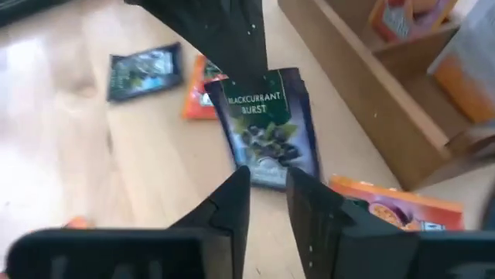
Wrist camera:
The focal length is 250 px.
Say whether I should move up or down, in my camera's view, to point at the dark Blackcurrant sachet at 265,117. In the wrist camera frame, the gripper points at the dark Blackcurrant sachet at 265,117 by going up.
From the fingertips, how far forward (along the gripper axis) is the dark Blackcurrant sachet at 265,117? Along the tool axis, the dark Blackcurrant sachet at 265,117 sits beyond the tool tip by 38 millimetres.
